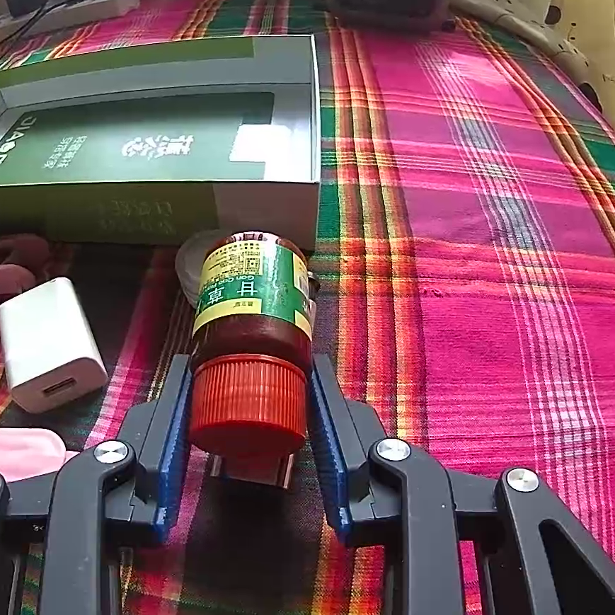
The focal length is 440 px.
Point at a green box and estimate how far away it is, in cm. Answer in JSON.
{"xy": [156, 143], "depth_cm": 23.6}
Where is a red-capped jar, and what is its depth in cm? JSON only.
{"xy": [250, 351], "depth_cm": 10.1}
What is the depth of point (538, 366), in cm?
13.1
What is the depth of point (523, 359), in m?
0.133
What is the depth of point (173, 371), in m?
0.107
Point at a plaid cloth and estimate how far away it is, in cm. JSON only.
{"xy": [517, 299], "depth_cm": 14.9}
